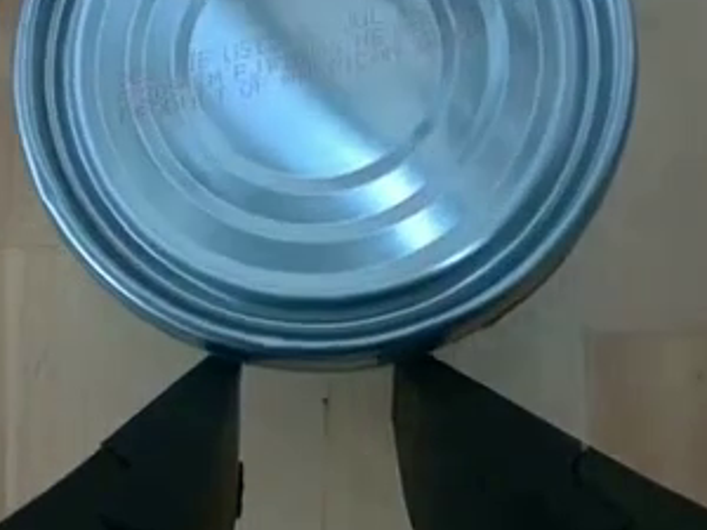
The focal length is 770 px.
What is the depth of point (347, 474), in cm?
12.2
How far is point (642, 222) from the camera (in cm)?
12.3
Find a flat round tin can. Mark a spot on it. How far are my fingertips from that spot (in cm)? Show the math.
Where the fingertips would meet: pixel (322, 379), depth: about 11.0 cm
Flat round tin can: pixel (321, 74), depth: about 9.8 cm
Ahead = object depth - fingertip depth = 9.8 - 11.0 = -1.2 cm
Right of the fingertips: about -0.1 cm
Down from the fingertips: about -4.1 cm
Total distance = sqrt(ahead^2 + right^2 + down^2) = sqrt((-1.2)^2 + (-0.1)^2 + (-4.1)^2) = 4.3 cm
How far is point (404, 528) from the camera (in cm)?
12.0
